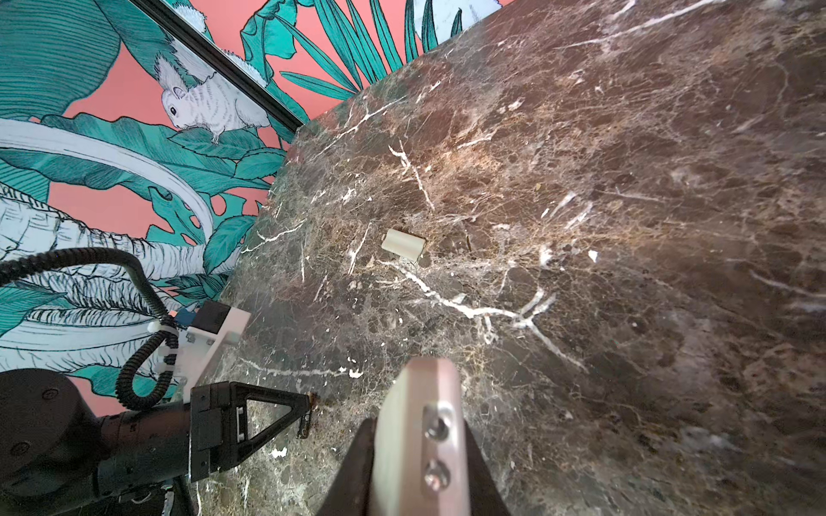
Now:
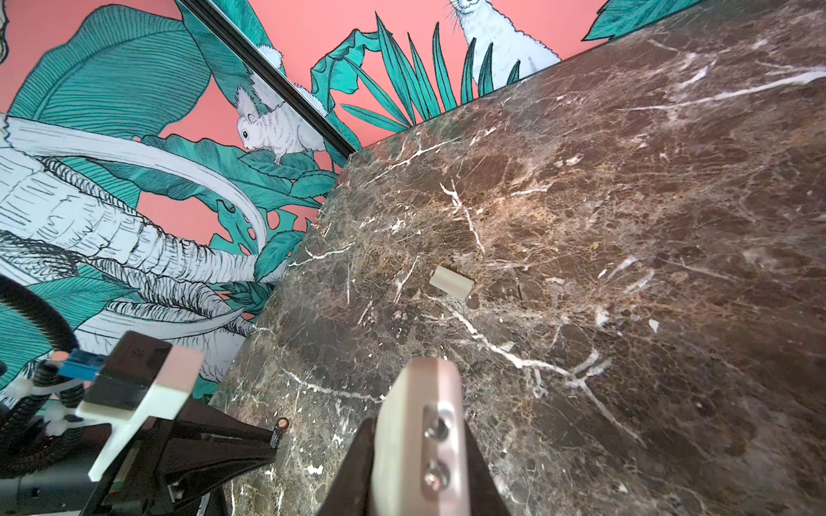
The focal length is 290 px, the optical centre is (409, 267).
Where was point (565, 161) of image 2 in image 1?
[508, 107]
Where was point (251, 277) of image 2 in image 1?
[200, 269]
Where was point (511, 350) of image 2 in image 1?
[463, 301]
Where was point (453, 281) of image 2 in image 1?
[405, 243]
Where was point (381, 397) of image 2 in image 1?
[340, 370]
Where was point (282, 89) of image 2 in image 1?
[211, 57]
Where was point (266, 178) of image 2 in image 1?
[205, 159]
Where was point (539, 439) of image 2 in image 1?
[491, 383]
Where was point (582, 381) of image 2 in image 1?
[529, 320]
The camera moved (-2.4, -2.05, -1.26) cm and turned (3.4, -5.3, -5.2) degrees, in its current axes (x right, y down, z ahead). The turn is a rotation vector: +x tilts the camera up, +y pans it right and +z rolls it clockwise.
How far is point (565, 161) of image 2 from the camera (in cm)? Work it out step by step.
In image 1: (508, 107)
Lens distortion: small, but non-square pixels can throw off triangulation
Depth by eye ≈ 30.8 cm
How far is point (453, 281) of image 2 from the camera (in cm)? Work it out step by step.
In image 1: (405, 243)
Lens distortion: small
Corrected for the turn = (405, 243) rotated by (-3.4, 5.3, 5.2) degrees = (433, 261)
Parallax in x = 433 − 453 = -20 px
Pixels from centre = 433 − 409 = 24 px
Depth = (focal length × move right − pixels from centre × move ahead) ÷ parallax = (290 × (-2.4) − 24 × (-1.26)) ÷ (-20) = (-696 − (-30.24)) ÷ (-20) = -665.76 ÷ (-20) = 33.3 cm
